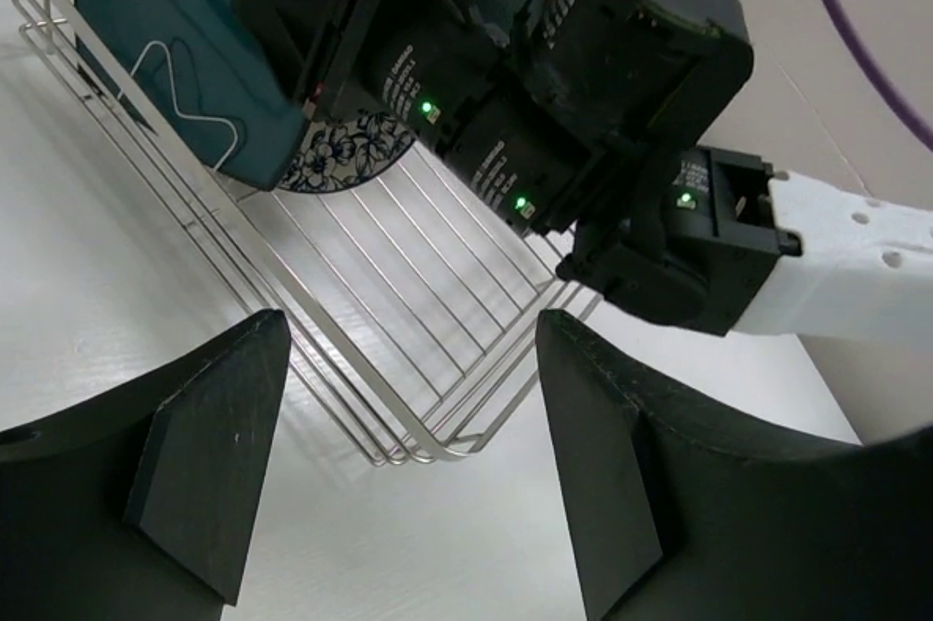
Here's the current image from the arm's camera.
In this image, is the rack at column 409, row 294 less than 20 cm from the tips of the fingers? nope
